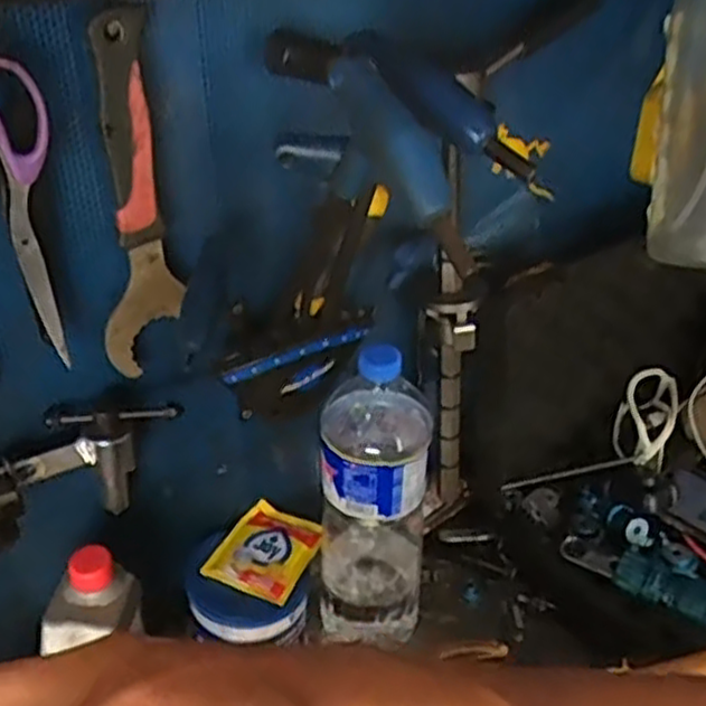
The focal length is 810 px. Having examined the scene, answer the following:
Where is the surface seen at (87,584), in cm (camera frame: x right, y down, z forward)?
(-19.0, 16.6, 58.0)

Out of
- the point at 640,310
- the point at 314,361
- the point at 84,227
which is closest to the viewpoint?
the point at 84,227

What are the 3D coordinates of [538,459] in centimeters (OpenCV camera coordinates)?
(19.3, 11.0, 84.2)

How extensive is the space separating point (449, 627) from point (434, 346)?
10.56 inches

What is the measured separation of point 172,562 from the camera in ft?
2.230

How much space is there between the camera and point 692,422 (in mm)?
818

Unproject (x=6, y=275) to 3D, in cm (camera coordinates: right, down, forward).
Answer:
(-22.3, -5.0, 51.9)

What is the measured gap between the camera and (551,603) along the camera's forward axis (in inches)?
29.81

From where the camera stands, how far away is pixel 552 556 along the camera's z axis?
2.509 ft

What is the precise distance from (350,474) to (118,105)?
30.2cm

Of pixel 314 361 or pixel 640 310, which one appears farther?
pixel 640 310

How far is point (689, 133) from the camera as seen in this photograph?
1.527 feet

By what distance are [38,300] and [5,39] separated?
0.510ft

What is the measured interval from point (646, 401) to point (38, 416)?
2.107 ft

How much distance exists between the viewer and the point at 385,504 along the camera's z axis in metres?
0.615

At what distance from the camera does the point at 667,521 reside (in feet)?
2.501

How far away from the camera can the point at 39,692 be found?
0.769 feet

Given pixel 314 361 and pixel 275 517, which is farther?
pixel 275 517

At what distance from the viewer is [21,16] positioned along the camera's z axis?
0.452 meters

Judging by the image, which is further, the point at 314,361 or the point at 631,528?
the point at 631,528

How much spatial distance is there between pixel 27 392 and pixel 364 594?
361 mm

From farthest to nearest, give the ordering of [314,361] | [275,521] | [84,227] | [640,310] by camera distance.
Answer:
[640,310]
[275,521]
[314,361]
[84,227]

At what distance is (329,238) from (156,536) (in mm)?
295
